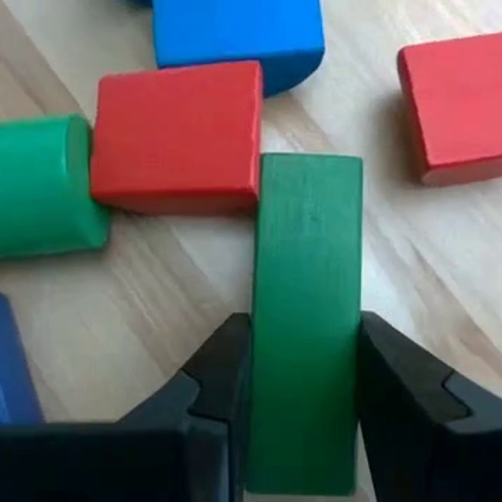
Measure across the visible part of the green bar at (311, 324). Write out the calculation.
Physical span ≈ 2.3 cm
Opposite edges: (251, 322), (359, 326)
Span in the image = √((359 - 251)² + (326 - 322)²) = 108 px
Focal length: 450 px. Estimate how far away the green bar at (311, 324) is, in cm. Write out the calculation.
Distance = focal length × physical span / span in the image = 450 × 2.3 / 108 = 9.6 cm
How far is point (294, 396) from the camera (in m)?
0.10
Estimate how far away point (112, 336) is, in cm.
10.9
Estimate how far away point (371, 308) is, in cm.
11.1
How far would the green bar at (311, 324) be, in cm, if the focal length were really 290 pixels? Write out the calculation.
Distance = focal length × physical span / span in the image = 290 × 2.3 / 108 = 6.2 cm
